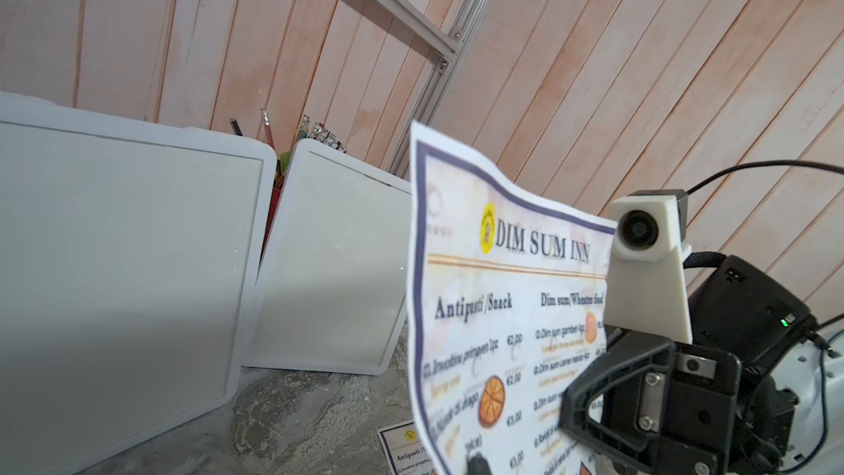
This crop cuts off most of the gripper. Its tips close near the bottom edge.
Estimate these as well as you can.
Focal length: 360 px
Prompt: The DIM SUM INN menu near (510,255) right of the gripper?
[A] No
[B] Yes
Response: B

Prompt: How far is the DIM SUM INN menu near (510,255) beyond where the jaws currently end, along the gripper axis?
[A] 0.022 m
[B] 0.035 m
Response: B

